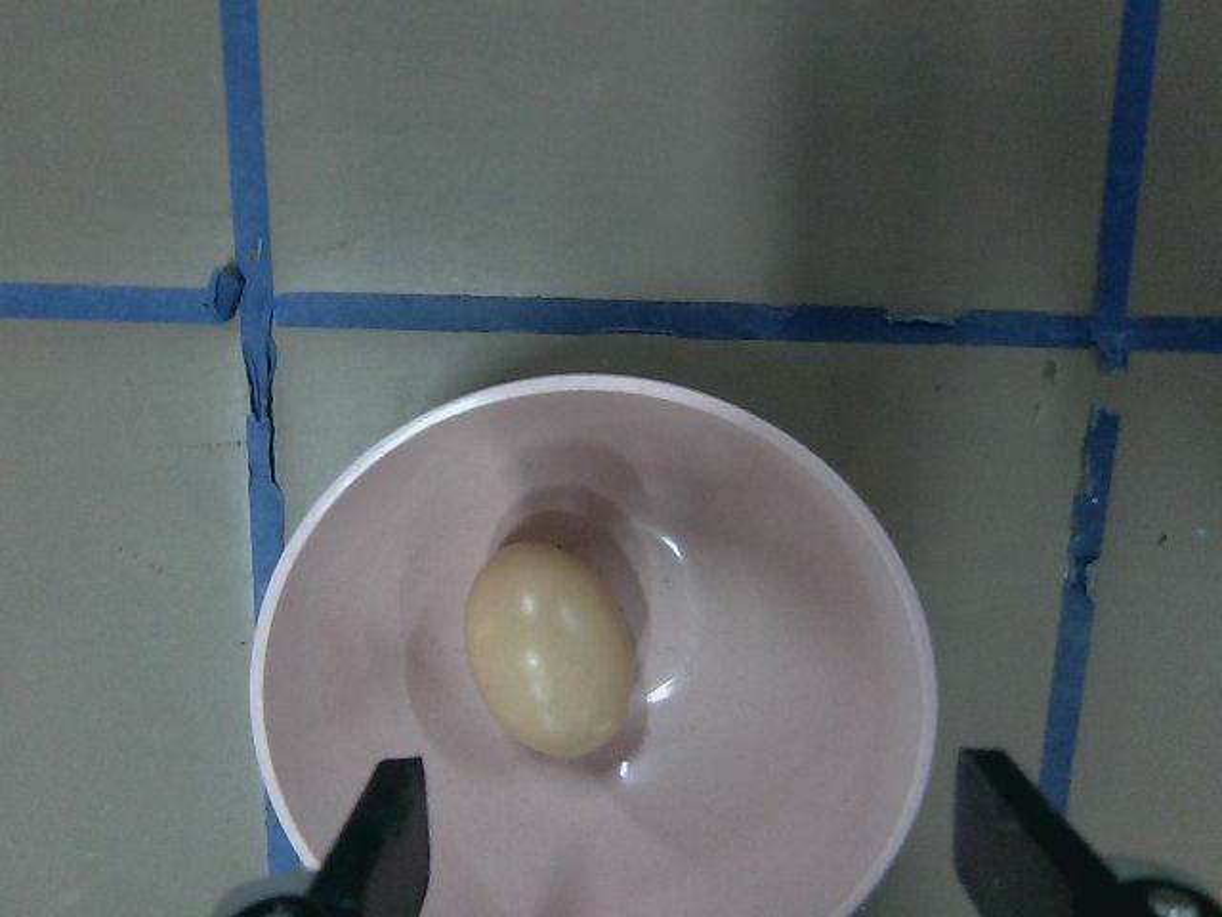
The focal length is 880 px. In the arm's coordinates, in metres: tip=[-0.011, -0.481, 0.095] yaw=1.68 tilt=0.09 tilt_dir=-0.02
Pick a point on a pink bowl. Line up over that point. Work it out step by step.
Pink bowl: pixel (757, 788)
Spot straight below the gripper: (663, 599)
Gap right in the image ≈ 0.023 m
Gap up in the image ≈ -0.043 m
Image right, in the arm's axes = (cos(yaw), sin(yaw)) = (cos(1.68), sin(1.68)) = (-0.109, 0.994)
Image up, in the arm's axes = (-sin(yaw), cos(yaw)) = (-0.994, -0.109)
Move = gap right × image right + gap up × image up = 0.023 × (-0.109, 0.994) + (-0.043) × (-0.994, -0.109) = (0.040, 0.028) m
New position = tip + move = (-0.011, -0.481) + (0.040, 0.028) = (0.029, -0.453) m
Length of the move = √(0.040² + 0.028²) = 0.049 m
Lined up before moving (within 0.02 m)? 0.049 ≥ 0.02, so no
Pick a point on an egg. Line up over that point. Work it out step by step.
Egg: pixel (548, 640)
Spot straight below the gripper: (663, 599)
Gap right in the image ≈ -0.030 m
Gap up in the image ≈ 0.000 m
Image right, in the arm's axes = (cos(yaw), sin(yaw)) = (cos(1.68), sin(1.68)) = (-0.109, 0.994)
Image up, in the arm's axes = (-sin(yaw), cos(yaw)) = (-0.994, -0.109)
Move = gap right × image right + gap up × image up = -0.030 × (-0.109, 0.994) + 0.000 × (-0.994, -0.109) = (0.003, -0.030) m
New position = tip + move = (-0.011, -0.481) + (0.003, -0.030) = (-0.008, -0.511) m
Length of the move = √(0.003² + (-0.030)²) = 0.030 m
Lined up before moving (within 0.02 m)? 0.030 ≥ 0.02, so no
